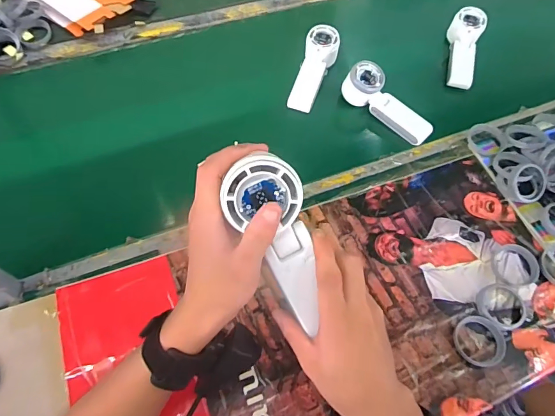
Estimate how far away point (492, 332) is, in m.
0.483
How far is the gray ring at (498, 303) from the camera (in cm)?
51.2
